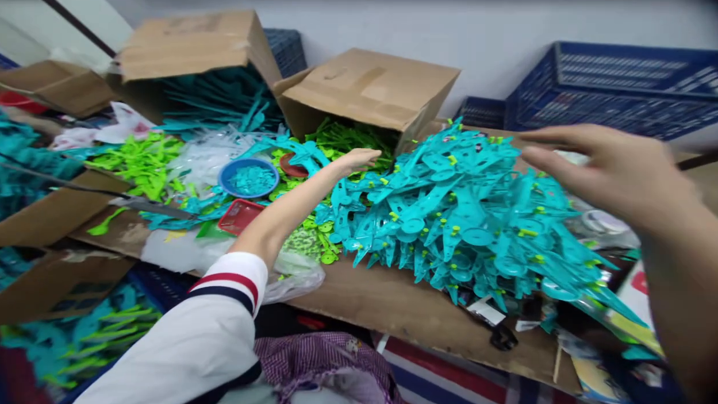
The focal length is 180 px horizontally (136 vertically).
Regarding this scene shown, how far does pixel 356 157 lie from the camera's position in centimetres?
37.4

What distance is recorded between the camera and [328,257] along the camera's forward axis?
1.982ft

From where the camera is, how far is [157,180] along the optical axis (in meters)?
0.707

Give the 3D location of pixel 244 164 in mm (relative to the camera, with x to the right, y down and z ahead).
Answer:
(-425, -183, 647)

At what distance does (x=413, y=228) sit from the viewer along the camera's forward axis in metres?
0.342

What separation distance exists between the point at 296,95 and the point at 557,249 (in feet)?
2.730

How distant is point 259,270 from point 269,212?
0.364 feet

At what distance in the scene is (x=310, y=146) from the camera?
2.211 feet

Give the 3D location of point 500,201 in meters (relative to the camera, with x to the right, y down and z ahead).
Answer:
(0.333, -0.001, 0.450)

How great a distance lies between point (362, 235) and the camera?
51.0cm

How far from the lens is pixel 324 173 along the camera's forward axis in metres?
0.335

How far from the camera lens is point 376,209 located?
1.777 ft

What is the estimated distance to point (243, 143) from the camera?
2.434ft

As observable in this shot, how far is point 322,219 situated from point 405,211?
0.317 metres

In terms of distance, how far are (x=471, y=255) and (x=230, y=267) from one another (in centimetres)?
47.2

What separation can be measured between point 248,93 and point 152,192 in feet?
2.312

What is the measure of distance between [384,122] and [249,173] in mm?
521

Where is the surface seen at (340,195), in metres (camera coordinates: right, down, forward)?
(-0.066, -0.027, 0.622)
